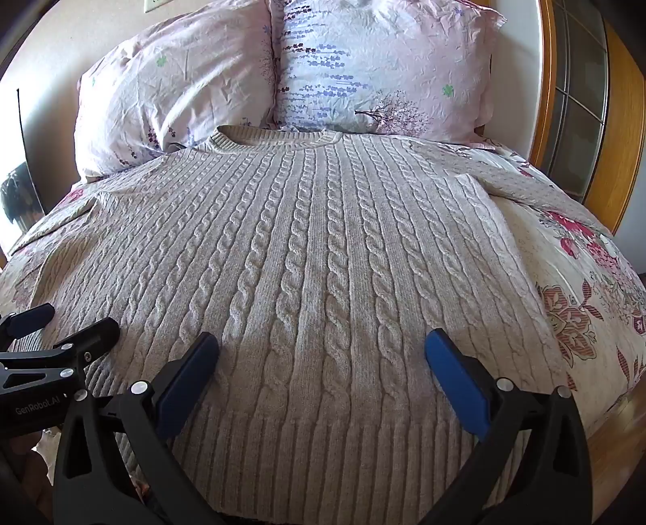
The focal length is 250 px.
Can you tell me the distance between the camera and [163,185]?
26.8 cm

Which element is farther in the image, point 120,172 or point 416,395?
point 120,172

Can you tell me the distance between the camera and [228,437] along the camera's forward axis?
0.252 feet

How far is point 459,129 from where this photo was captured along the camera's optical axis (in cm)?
38.2

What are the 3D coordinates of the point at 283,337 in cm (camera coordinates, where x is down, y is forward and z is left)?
(3.6, 11.3, 1.9)

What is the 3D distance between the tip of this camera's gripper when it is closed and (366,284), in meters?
0.035

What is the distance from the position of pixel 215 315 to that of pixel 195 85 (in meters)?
0.417

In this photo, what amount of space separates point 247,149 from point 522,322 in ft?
1.325

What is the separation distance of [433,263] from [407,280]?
0.026m

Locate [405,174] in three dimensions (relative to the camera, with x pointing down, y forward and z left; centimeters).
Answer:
(-9.7, 25.5, -9.2)

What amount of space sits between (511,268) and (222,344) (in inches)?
7.45

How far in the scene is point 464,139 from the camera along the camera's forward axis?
1.335 feet

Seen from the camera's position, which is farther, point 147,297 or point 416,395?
point 147,297

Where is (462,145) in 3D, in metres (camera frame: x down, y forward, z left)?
(-0.243, 0.418, -0.290)

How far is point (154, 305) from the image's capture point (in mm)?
124

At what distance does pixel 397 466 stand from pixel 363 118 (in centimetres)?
46.0

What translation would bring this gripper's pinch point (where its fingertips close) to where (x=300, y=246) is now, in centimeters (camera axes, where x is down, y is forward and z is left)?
(-4.7, 3.5, 1.6)

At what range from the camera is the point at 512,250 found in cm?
14.7

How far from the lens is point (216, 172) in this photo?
287mm

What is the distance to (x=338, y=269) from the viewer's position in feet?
0.482

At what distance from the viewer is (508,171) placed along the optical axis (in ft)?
1.015

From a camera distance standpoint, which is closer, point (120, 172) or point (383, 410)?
point (383, 410)

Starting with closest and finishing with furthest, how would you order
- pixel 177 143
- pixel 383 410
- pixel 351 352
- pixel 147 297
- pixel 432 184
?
pixel 383 410, pixel 351 352, pixel 147 297, pixel 432 184, pixel 177 143

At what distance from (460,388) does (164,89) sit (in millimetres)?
536

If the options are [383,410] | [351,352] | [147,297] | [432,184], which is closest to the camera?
[383,410]

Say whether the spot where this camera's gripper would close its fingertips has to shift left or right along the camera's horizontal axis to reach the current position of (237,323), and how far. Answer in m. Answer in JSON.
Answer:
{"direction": "left", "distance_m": 0.044}

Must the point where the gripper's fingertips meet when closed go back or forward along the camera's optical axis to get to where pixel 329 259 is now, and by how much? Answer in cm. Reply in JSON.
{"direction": "forward", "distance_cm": 2.5}
